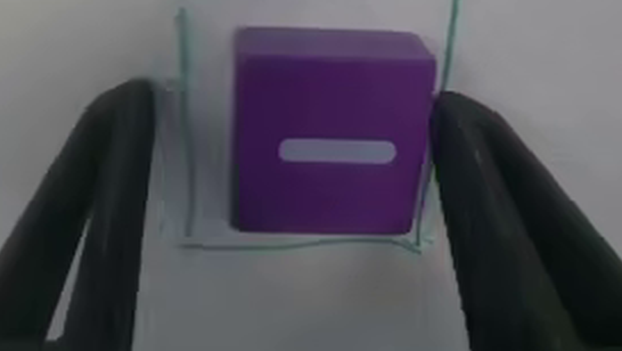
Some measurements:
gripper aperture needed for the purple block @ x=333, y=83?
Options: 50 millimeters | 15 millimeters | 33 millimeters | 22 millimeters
33 millimeters
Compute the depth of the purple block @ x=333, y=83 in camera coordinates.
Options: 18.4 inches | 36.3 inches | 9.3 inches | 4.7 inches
4.7 inches
